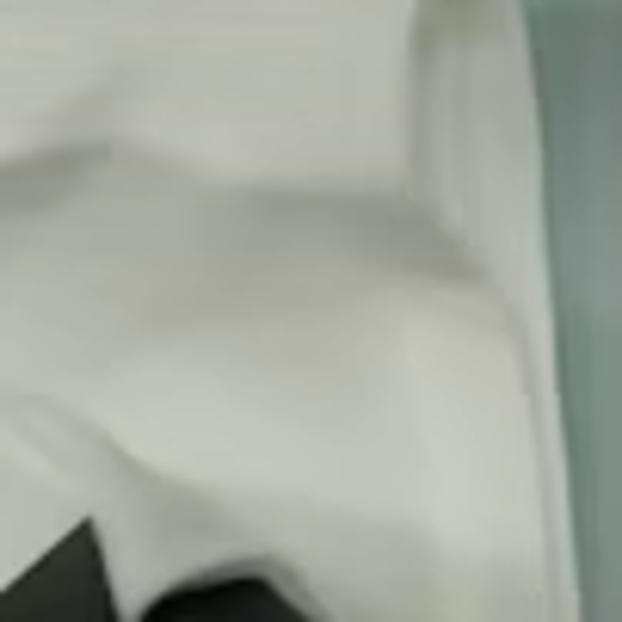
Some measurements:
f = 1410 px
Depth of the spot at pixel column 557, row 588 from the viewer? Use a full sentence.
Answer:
The spot at pixel column 557, row 588 lies at roughly 204 mm from the camera.
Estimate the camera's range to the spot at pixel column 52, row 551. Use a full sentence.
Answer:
The distance between the camera and the spot at pixel column 52, row 551 comes out to 174 mm.
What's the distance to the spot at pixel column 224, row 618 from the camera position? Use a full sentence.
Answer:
The spot at pixel column 224, row 618 has a depth from the camera of 154 mm.
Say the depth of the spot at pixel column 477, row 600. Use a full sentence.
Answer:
The spot at pixel column 477, row 600 lies at roughly 204 mm from the camera.
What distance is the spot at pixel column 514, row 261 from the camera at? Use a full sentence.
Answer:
Seen from the camera, the spot at pixel column 514, row 261 lies at a depth of 190 mm.
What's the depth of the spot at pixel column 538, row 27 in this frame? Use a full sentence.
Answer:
The range from the camera to the spot at pixel column 538, row 27 is 182 mm.
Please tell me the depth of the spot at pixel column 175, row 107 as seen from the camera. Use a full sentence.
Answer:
From the look of it, the spot at pixel column 175, row 107 is 193 mm from the camera.
